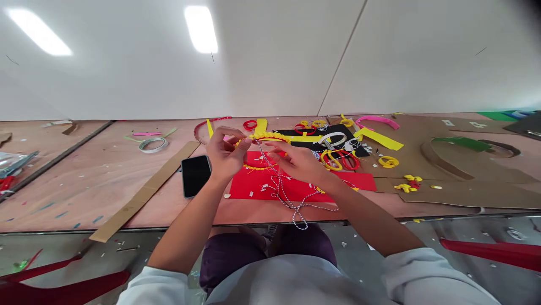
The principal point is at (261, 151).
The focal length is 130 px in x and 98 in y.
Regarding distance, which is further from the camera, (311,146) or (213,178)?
(311,146)

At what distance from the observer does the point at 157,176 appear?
0.40 metres

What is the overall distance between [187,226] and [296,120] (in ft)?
2.00

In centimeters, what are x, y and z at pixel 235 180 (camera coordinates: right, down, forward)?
(-7.7, 11.1, 38.9)

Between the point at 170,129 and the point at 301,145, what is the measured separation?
22.04 inches

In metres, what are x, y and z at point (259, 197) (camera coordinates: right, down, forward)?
(-0.005, 0.156, 0.350)

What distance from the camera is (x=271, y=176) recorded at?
15.34 inches

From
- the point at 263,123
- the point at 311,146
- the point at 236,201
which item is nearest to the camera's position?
the point at 236,201

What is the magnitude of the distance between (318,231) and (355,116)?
2.367ft

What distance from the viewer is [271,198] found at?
1.136 feet

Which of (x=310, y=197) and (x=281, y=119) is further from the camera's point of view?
(x=281, y=119)

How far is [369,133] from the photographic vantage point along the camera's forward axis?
52.8 cm

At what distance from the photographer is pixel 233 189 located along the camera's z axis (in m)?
0.37

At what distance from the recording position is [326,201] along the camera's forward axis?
0.34m

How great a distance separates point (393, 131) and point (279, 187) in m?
0.59

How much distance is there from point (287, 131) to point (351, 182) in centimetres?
32.7

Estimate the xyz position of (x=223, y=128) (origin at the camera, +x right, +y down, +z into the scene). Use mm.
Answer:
(-64, -52, 226)

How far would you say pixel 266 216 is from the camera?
12.30 inches

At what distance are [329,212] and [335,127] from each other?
442mm

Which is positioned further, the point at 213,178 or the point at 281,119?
the point at 281,119

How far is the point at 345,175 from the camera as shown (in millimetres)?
395

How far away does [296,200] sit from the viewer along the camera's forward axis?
34.0cm

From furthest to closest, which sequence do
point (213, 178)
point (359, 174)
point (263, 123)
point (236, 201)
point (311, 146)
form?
point (263, 123)
point (311, 146)
point (359, 174)
point (236, 201)
point (213, 178)
